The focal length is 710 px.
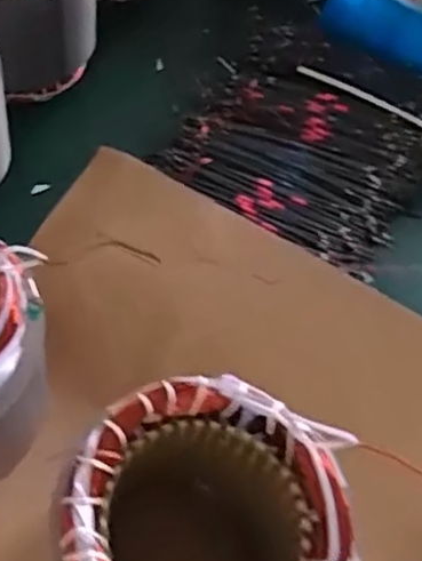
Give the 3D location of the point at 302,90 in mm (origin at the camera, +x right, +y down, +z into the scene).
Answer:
(93, -196, 724)

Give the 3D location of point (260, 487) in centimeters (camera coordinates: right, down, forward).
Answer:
(3.1, 13.4, 48.8)

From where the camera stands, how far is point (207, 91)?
2.364 feet

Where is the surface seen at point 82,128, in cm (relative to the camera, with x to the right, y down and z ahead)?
(-12.9, -15.4, 69.7)

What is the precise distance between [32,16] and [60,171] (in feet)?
0.481

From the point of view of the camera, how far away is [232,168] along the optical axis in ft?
2.107

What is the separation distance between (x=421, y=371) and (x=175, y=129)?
30.9cm

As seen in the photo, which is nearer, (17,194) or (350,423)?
(350,423)

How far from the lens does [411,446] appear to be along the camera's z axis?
0.572 meters

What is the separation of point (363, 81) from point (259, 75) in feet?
0.349

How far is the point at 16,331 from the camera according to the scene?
1.331 ft

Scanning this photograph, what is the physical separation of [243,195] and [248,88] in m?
0.160

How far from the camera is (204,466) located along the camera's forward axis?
19.12 inches

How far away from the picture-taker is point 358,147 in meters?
0.683

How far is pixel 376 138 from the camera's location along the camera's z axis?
0.693m

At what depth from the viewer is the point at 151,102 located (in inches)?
28.29

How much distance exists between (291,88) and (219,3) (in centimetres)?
17.9

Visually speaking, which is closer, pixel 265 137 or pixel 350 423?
pixel 350 423

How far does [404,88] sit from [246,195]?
23.7cm

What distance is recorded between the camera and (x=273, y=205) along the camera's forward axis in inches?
24.48
